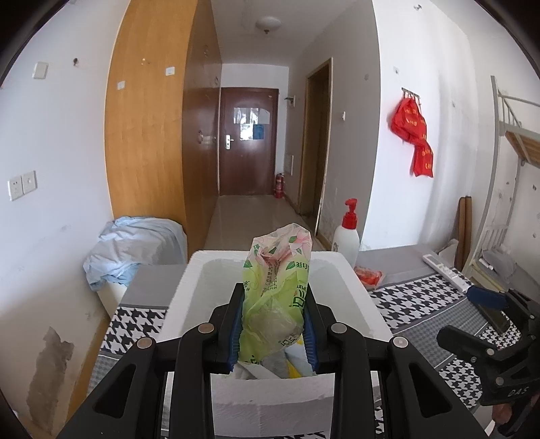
Prompt: Can you tell how far the white foam box seen at <270, 402> is from the camera?
Response: 8.8 cm

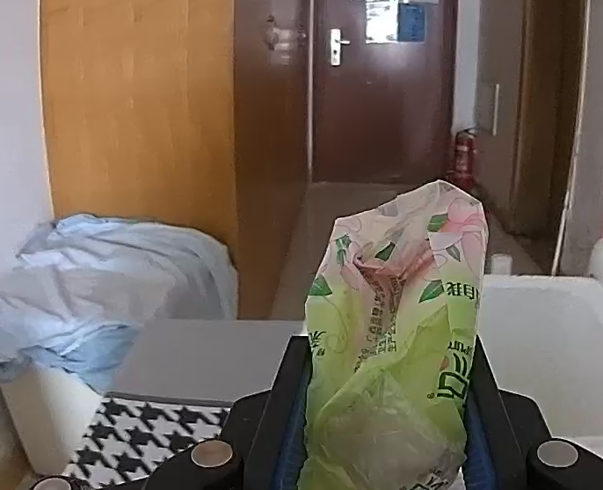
Prompt: Can you tell how far the white foam box seen at <563, 347> is from the camera?
Response: 29.9 cm

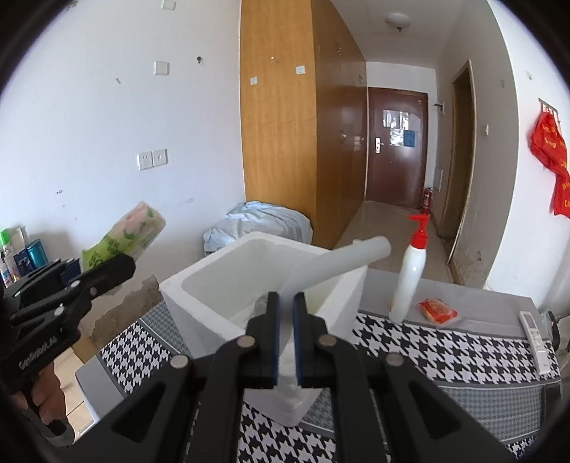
Prompt: Can you tell how far pixel <193, 246> is from the camera?
Response: 131.6 cm

